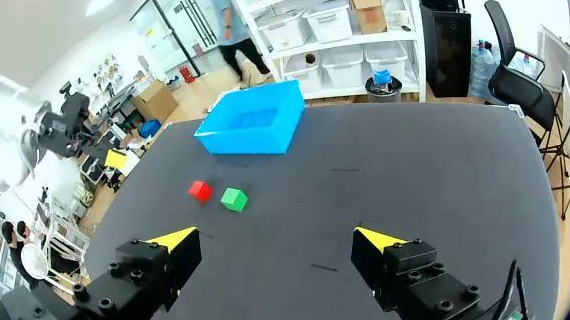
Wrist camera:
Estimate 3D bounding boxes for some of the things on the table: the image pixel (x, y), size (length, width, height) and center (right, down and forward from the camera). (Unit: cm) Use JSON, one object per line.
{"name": "green cube", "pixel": [233, 199], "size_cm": [3.5, 3.0, 2.7], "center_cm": [-8.6, 7.4, 35.8]}

